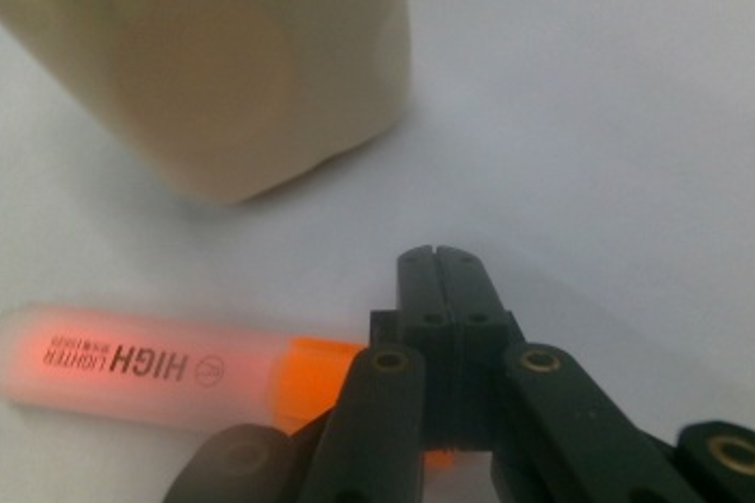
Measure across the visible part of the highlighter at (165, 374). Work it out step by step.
True span ≈ 2.5 cm
Edges: (159, 424), (172, 322)
Span in the image = √((172 − 159)² + (424 − 322)²) = 103 px
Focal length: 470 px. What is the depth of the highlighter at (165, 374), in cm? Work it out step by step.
Distance = focal length × true span ÷ span in the image = 470 × 2.5 ÷ 103 = 11.4 cm
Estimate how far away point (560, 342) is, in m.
0.11
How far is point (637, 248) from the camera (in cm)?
12.2
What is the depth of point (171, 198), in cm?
14.6
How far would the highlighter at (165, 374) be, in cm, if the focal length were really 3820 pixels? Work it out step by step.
Distance = focal length × true span ÷ span in the image = 3820 × 2.5 ÷ 103 = 92.7 cm
